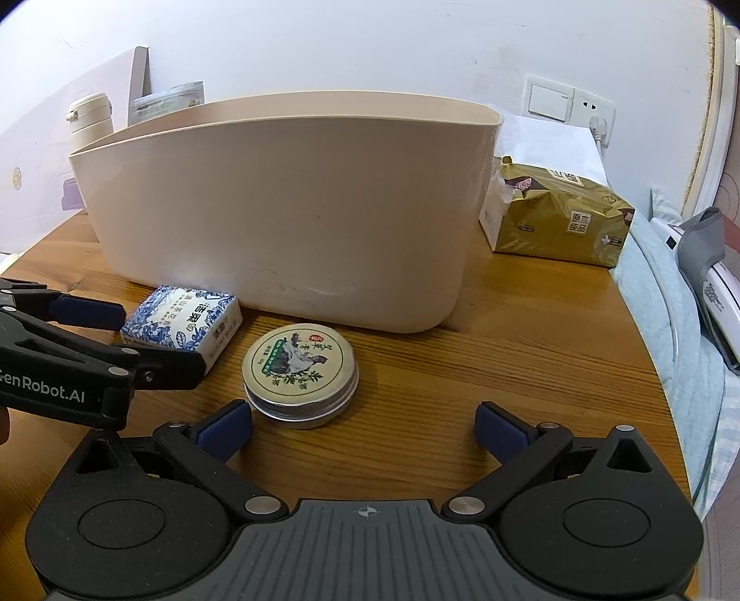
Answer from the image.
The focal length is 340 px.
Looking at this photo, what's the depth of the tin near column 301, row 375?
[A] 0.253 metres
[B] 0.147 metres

B

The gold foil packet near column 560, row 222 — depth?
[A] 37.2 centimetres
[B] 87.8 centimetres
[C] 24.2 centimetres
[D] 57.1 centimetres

C

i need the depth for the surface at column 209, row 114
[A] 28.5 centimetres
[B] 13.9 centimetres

A

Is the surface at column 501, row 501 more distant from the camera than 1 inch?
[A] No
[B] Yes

B

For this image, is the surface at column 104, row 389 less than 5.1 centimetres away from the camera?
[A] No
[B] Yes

A

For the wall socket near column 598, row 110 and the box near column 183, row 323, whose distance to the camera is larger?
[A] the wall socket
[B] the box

A

